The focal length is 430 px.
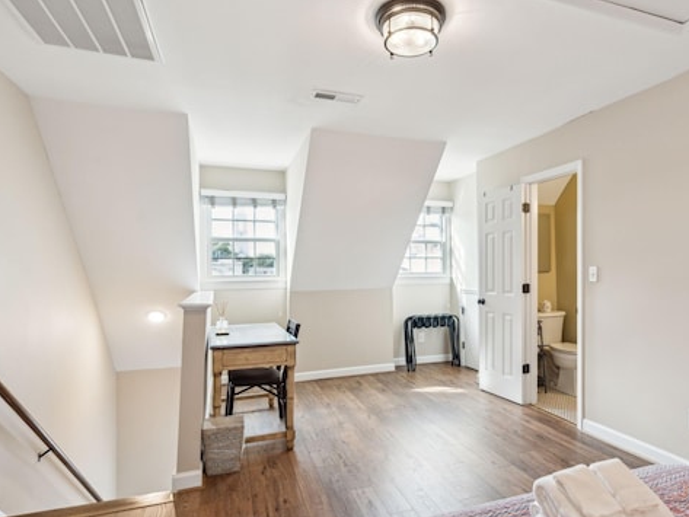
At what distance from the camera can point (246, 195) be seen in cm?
511

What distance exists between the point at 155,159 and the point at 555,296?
14.0 ft

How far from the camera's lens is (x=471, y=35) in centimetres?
213

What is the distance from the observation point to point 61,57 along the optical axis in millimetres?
2608

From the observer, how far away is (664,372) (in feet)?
8.29

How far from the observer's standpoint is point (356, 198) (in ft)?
14.0

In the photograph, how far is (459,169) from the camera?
16.5 feet

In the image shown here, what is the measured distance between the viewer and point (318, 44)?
2.33 meters

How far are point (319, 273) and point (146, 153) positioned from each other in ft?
6.73

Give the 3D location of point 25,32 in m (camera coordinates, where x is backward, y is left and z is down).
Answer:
(-2.35, 1.58, -1.13)

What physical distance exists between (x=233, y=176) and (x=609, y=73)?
12.9 feet

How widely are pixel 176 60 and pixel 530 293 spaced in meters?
3.27

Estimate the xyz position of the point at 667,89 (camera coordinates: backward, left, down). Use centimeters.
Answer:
(-251, -206, -108)

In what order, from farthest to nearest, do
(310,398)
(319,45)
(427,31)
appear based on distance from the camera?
(310,398)
(319,45)
(427,31)

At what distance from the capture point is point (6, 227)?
285 centimetres

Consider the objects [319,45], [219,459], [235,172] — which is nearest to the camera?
[319,45]

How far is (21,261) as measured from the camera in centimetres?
301

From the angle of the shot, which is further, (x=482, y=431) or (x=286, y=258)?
(x=286, y=258)

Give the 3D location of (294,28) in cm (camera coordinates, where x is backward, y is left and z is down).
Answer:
(-219, 24, -115)

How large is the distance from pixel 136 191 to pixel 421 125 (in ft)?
7.90

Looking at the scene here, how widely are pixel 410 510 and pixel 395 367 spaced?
3043mm

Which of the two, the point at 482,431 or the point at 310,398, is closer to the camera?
the point at 482,431

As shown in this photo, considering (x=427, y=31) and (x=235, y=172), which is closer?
(x=427, y=31)
